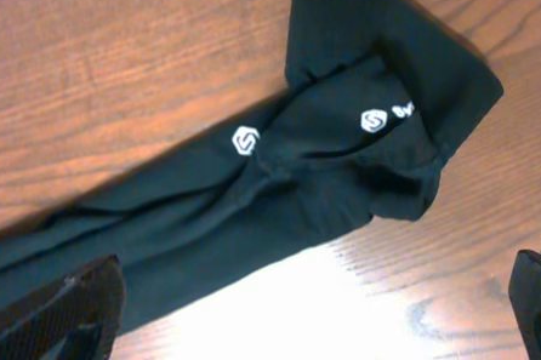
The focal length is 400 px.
How far does the hand need to go straight ahead to be even with the black garment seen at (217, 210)?
7.5 inches
How should I move, left or right, to get my gripper in line with the black garment?
Left
